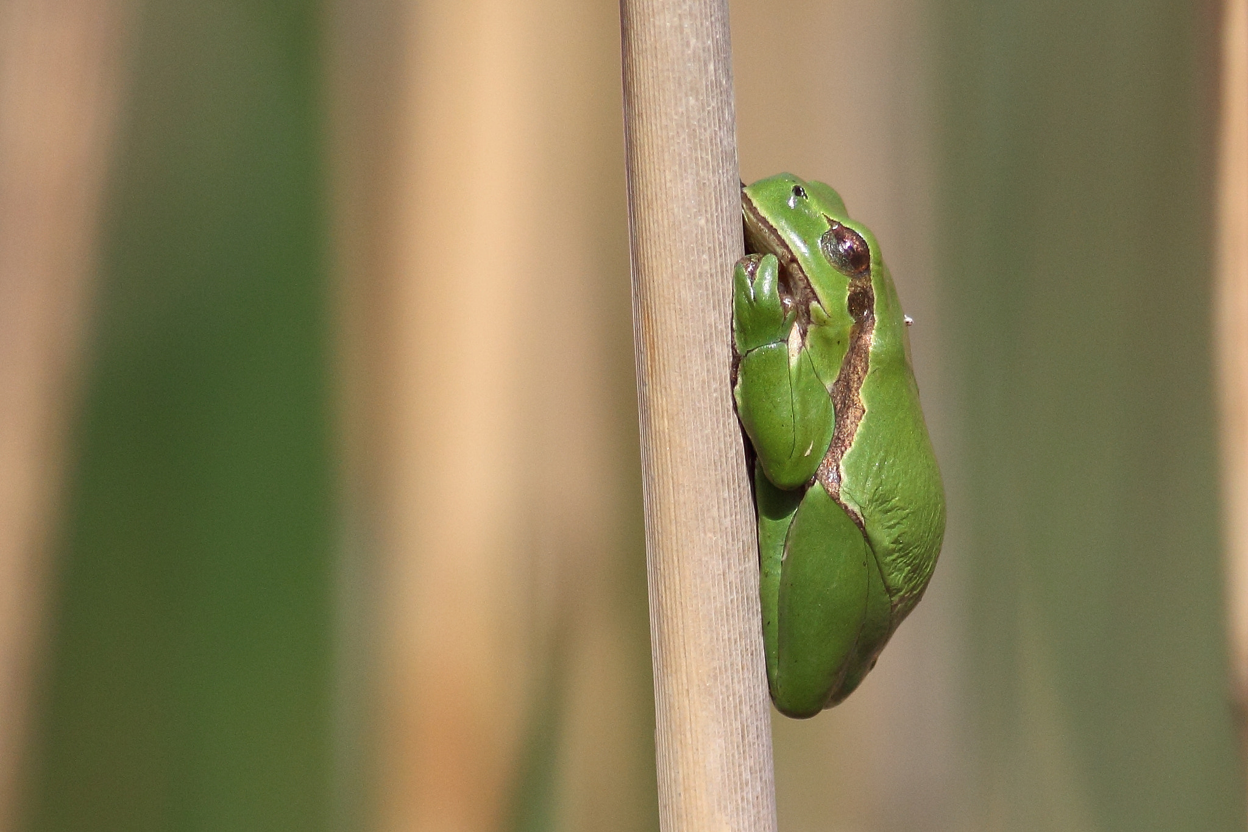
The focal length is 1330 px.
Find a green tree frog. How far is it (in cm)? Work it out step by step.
Location: (830, 443)
Opposite edges: (808, 184), (849, 693)
Size in the image = √((849 − 808)² + (693 − 184)²) = 511 px
True size ≈ 3.9 cm
Depth = focal length × true size ÷ size in the image = 1330 × 3.9 ÷ 511 = 10.2 cm
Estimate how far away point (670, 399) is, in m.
0.09
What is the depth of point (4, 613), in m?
0.12
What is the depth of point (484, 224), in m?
0.14
